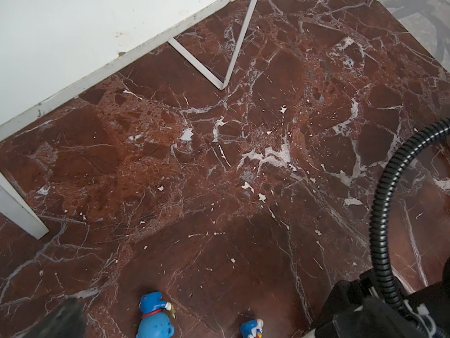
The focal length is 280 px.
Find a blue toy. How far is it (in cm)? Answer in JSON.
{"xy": [154, 327], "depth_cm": 25.4}
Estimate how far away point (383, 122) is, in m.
0.475
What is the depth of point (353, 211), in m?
0.386
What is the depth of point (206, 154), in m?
0.372
